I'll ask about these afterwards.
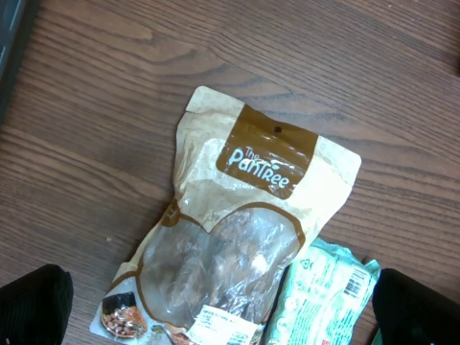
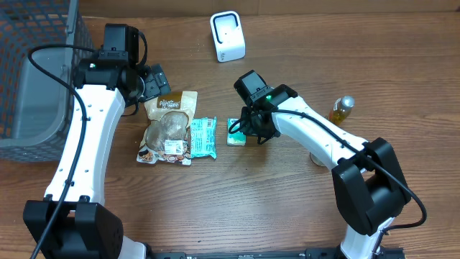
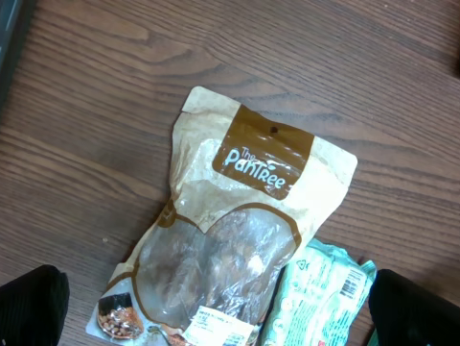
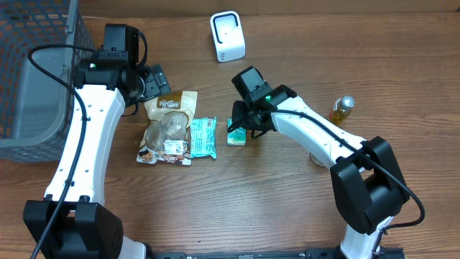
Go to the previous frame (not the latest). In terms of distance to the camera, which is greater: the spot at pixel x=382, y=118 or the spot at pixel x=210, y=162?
the spot at pixel x=382, y=118
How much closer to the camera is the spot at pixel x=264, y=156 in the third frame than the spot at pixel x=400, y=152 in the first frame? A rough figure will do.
45 millimeters
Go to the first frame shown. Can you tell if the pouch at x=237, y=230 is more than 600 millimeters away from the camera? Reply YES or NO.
NO
